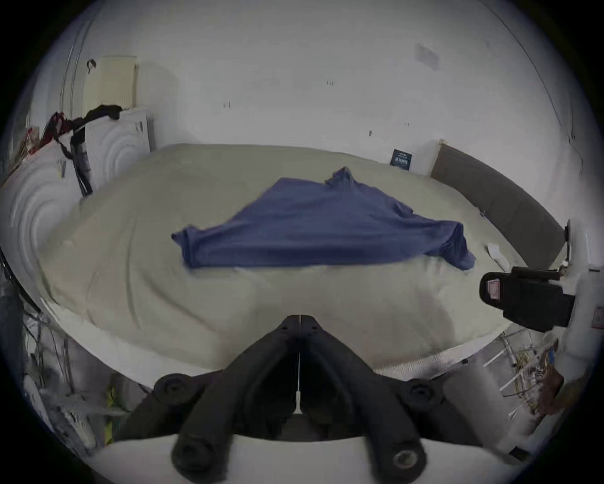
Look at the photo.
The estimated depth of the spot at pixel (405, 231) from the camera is 0.38 m.
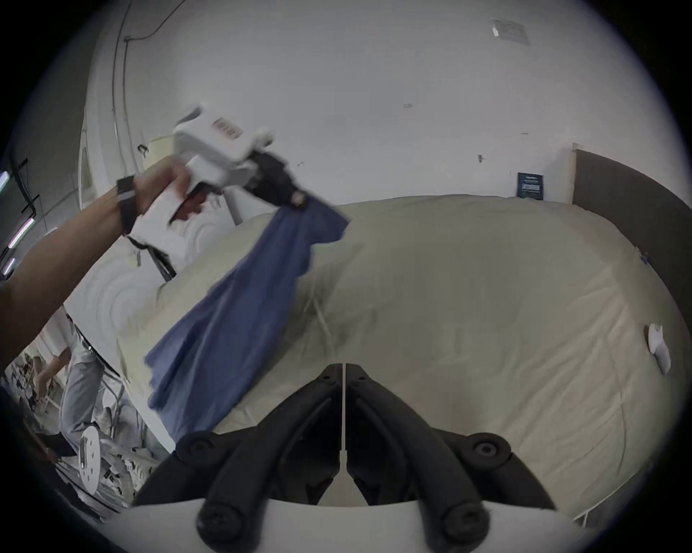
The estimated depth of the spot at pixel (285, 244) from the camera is 0.30 m.
